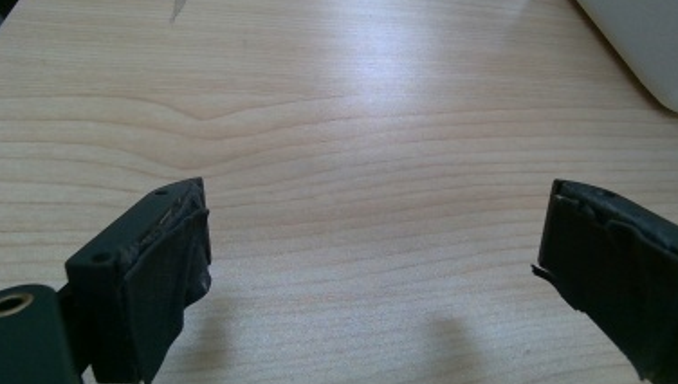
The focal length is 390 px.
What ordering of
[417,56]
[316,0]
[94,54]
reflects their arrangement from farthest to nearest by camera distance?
[316,0] > [417,56] > [94,54]

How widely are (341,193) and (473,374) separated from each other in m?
0.068

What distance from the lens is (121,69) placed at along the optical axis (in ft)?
0.529

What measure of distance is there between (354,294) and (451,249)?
0.037 metres

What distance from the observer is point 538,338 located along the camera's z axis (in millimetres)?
114

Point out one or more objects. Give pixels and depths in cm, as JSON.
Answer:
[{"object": "box", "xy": [648, 36], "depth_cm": 19.0}]

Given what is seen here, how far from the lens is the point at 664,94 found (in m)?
0.183

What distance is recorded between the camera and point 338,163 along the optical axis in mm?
145

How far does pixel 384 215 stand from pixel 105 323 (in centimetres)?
9.1

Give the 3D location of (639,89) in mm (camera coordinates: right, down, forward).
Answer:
(153, -52, 199)

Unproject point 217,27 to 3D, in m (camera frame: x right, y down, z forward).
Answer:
(-0.058, -0.079, 0.186)

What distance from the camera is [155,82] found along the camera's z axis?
160 mm

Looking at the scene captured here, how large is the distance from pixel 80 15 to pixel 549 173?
0.219 metres

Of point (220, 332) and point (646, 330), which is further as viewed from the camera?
point (220, 332)

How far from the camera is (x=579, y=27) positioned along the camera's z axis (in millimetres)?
230

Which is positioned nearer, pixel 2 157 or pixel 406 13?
pixel 2 157

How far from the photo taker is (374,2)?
218 mm

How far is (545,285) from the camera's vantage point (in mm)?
125
